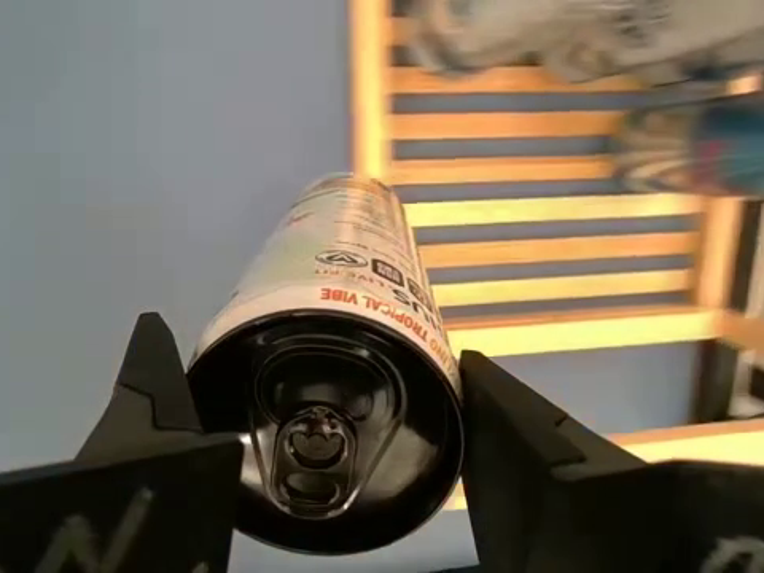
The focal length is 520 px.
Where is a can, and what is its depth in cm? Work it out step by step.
Pixel: (694, 148)
Endpoints: (718, 193), (722, 104)
Size in the image = √((722 − 718)² + (193 − 104)²) = 89 px
Actual size ≈ 4.4 cm
Distance = focal length × actual size / size in the image = 520 × 4.4 / 89 = 25.7 cm
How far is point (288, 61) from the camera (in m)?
0.31
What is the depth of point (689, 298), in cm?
35.3
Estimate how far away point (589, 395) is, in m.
0.38
